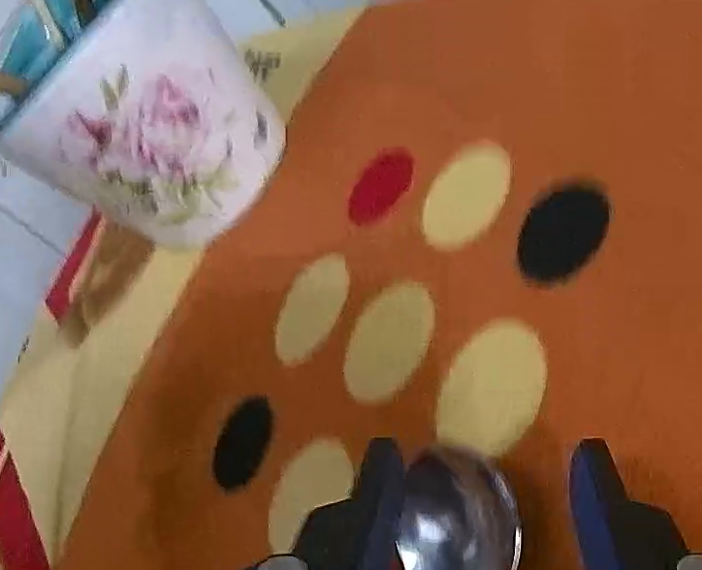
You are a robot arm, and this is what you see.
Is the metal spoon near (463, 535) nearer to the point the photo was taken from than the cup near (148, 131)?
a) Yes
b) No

a)

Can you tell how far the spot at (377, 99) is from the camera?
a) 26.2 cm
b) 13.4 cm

a)

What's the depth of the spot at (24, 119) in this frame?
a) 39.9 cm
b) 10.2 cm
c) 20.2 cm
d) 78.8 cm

c)

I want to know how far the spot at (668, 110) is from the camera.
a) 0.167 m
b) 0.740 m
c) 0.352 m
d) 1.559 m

a)

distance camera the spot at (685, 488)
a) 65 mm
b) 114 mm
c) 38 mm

b)

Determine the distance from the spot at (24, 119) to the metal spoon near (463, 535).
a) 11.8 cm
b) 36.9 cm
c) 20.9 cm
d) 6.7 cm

c)

